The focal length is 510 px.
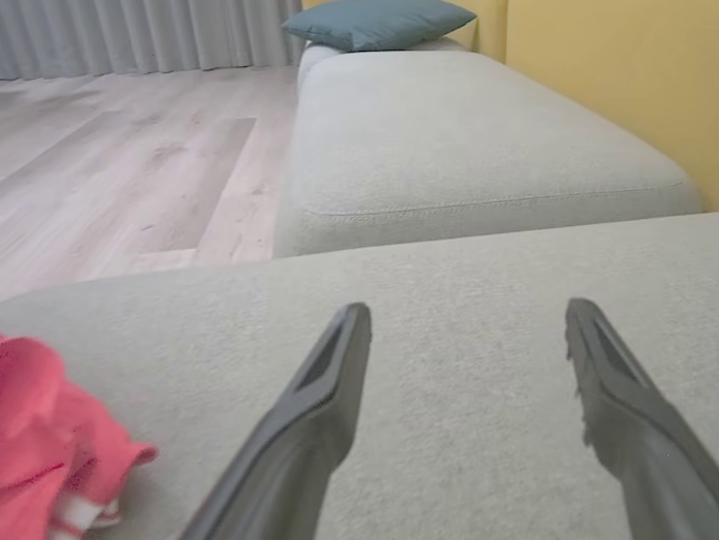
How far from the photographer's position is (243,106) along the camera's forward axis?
2565 mm

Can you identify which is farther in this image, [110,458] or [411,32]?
[411,32]

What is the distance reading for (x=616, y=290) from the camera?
31.3 cm

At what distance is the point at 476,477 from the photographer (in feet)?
0.699

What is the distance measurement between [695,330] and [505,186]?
0.355 m

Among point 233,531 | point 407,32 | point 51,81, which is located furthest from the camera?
point 51,81

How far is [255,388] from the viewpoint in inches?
11.17

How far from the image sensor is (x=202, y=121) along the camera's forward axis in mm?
2347

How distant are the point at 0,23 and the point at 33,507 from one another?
409.6 cm

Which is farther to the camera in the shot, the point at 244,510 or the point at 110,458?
the point at 110,458

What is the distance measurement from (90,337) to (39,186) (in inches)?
64.23

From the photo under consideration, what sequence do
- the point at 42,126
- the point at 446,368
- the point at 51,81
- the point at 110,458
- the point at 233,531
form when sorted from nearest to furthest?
the point at 233,531
the point at 110,458
the point at 446,368
the point at 42,126
the point at 51,81

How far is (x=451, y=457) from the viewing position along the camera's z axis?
223 millimetres

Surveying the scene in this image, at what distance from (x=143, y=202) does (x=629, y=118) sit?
1.314m

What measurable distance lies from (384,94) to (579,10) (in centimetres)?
46.6

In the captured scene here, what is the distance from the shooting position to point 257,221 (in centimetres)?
140.0

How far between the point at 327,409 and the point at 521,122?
2.436 ft

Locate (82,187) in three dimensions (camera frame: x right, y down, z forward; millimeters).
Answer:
(-827, -251, 1712)

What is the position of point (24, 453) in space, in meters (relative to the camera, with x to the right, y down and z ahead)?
(-0.130, 0.073, 0.223)

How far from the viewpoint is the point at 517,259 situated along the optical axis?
37.5 cm

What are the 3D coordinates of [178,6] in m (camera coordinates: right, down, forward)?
(-1.097, -1.632, 3.370)

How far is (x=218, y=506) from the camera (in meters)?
0.068

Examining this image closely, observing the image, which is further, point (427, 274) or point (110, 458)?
point (427, 274)
